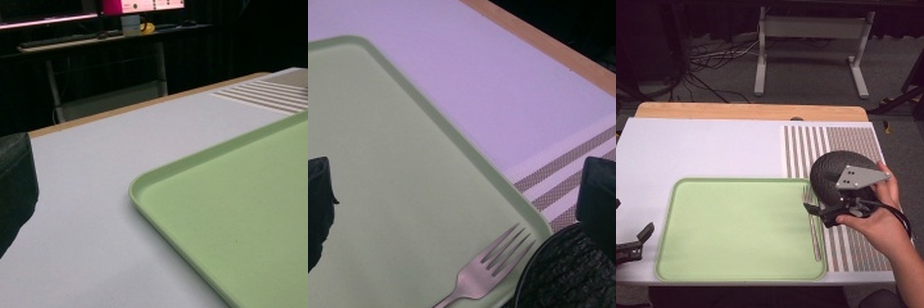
The scene depth at pixel (479,55) is 0.428 m.
The scene depth at the plate at (571,282) is 0.206 m.
The scene depth at the fork at (486,266) is 0.213 m.
The scene depth at pixel (541,258) is 0.205 m.
The scene depth at pixel (387,129) is 0.290 m.
